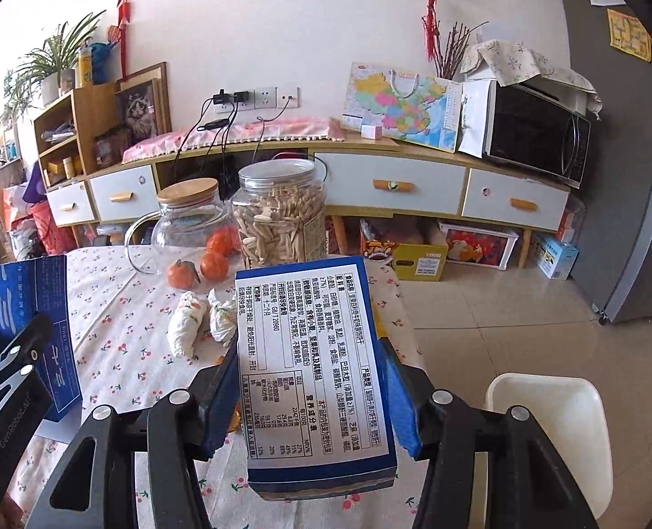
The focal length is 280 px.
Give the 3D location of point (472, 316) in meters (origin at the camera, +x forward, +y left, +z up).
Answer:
(0.754, -0.447, -0.154)

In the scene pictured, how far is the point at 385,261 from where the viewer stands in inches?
34.02

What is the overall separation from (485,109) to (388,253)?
559mm

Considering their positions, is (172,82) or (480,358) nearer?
(480,358)

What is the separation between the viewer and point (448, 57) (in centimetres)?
73.9

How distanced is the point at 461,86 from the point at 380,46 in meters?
0.330

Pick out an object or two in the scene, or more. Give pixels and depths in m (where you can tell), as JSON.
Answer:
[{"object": "white trash bin", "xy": [552, 428]}, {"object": "long cabinet", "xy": [403, 185], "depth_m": 0.808}, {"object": "white nutrition label", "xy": [313, 369], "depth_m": 0.100}]

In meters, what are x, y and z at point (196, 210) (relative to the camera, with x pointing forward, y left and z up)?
(0.310, 0.157, 0.068)

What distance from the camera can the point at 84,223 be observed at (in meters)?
0.904

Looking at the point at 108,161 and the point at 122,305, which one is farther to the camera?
the point at 108,161

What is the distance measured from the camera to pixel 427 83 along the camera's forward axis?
80.3 centimetres

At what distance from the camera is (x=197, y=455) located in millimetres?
58

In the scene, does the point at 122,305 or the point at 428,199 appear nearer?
the point at 122,305

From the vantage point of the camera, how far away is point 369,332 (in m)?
0.106

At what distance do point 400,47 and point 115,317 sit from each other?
45.10 inches

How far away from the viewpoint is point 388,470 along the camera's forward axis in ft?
0.262

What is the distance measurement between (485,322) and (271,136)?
2.824ft

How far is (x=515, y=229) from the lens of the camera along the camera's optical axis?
0.910m
